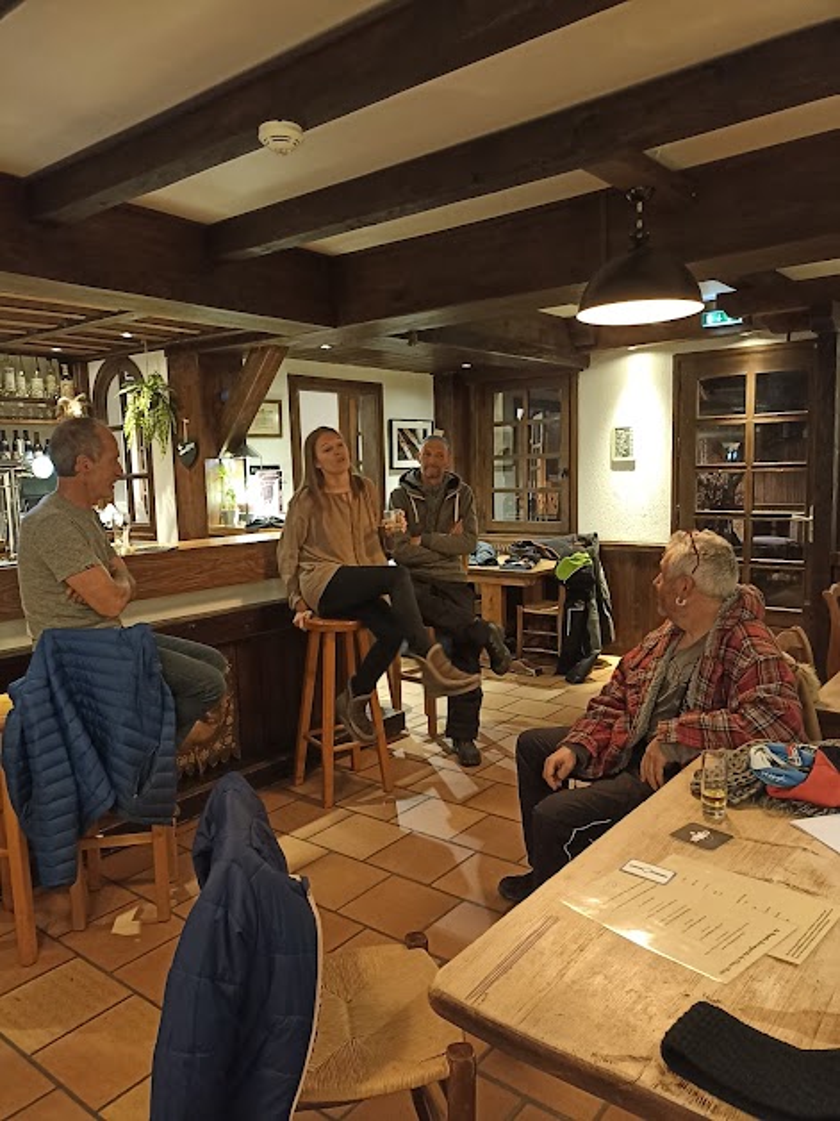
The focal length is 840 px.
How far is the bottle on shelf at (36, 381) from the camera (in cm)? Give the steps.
Edges: (37, 363), (37, 399)
Physical size ≈ 22.6 cm
Size in pixels = 399 − 363 = 36 px
Distance = focal length × physical size ÷ size in pixels = 840 × 22.6 ÷ 36 = 527.3 cm
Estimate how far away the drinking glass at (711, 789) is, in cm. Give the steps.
Edges: (714, 750), (714, 820)
Physical size ≈ 13.6 cm
Size in pixels = 820 − 750 = 70 px
Distance = focal length × physical size ÷ size in pixels = 840 × 13.6 ÷ 70 = 163.2 cm
